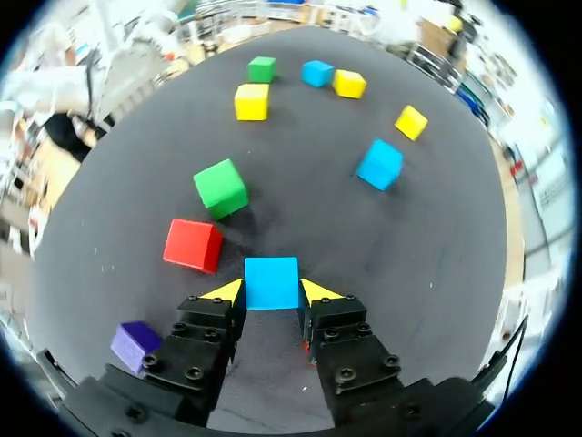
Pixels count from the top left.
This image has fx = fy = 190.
The image puts point <123, 153> at a depth of 17.6 centimeters.
The estimated depth of point <288, 275> from the camera is 10.2 centimeters.
The camera sees the small light-blue cube at pixel <272, 278> at a depth of 10.1 centimeters.
The difference in camera distance, point <330, 68> minus point <336, 226>, is 5.4 centimeters.
The camera is separated from point <303, 223> by 15.1 centimeters.
The distance between the lens and point <186, 308> is 6.4 centimeters.
